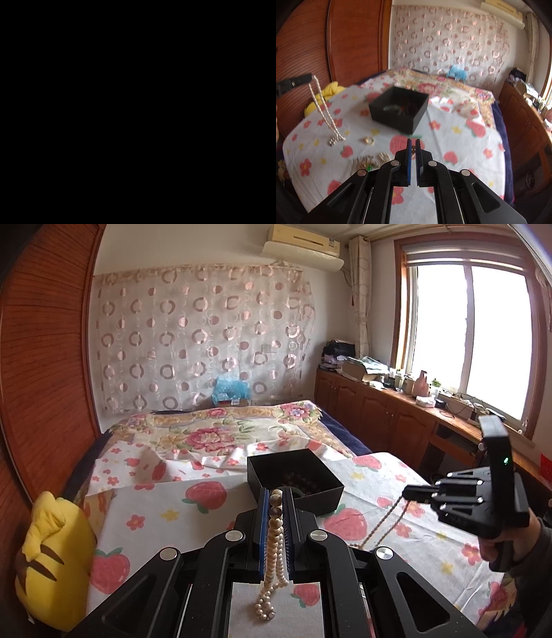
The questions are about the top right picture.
1. Please compute the straight-line distance between point 456,67 and the strawberry-print sheet at 448,138.
A: 1.9 m B: 4.3 m C: 2.9 m
A
2. Looking at this photo, what's the depth of the open black box at 399,107?
A: 0.3 m B: 0.5 m
A
3. Find the real distance, not the image one, between the open black box at 399,107 and point 442,70.
A: 0.5 m B: 0.9 m C: 1.9 m
C
4. depth from camera for the strawberry-print sheet at 448,138
A: 0.1 m B: 0.6 m C: 0.3 m
C
5. If I drew a straight line from point 448,72 to point 448,44, how long would it be?
A: 0.5 m B: 0.8 m C: 0.4 m
A
6. Is the separation between point 346,144 and the camera under 0.4 m?
A: No B: Yes
B
7. How far is point 443,36 from where the picture was taken?
A: 0.7 m B: 1.5 m C: 0.2 m D: 0.4 m
B
8. I need to know: is point 448,44 nearer the camera than point 438,59 is?
A: Yes B: No
A
